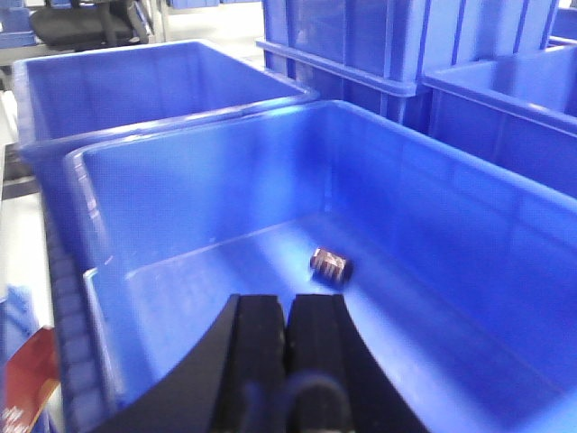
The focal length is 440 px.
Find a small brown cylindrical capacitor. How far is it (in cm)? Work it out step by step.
Pixel: (330, 266)
Edge pixels: (311, 256), (350, 276)
Apparent size = sqrt((350 - 311)^2 + (276 - 256)^2) = 44 px
Physical size ≈ 4.8 cm
Distance = focal length * physical size / apparent size = 440 * 4.8 / 44 = 48.0 cm
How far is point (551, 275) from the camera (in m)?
0.360
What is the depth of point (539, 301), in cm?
37.5
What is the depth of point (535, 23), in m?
0.709
